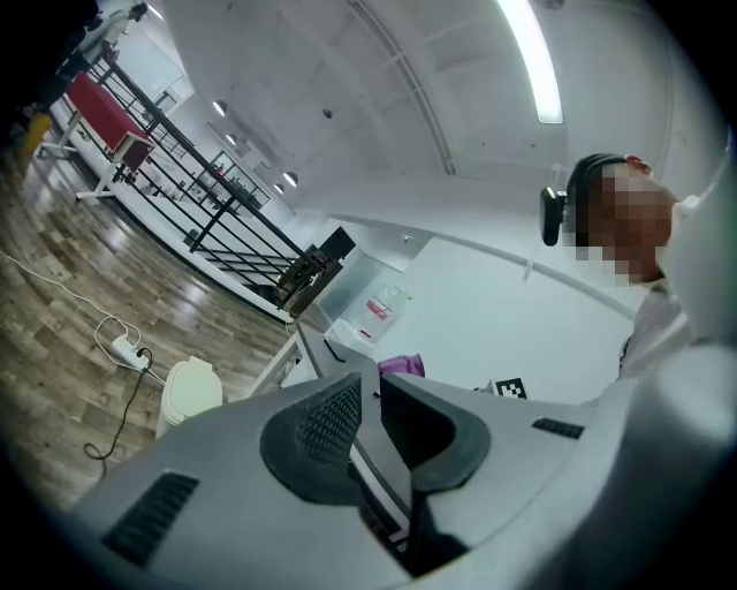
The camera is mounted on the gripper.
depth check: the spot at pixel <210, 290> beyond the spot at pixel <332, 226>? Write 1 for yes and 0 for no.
0
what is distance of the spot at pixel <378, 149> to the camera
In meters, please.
Maybe 2.92 m.
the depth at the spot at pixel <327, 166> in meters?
4.17 m from the camera.
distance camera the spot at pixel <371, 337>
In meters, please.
Depth: 1.34 m.
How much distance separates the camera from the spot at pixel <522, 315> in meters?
Estimated at 0.97 m.
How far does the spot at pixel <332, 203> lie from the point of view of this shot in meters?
Estimated at 4.08 m.
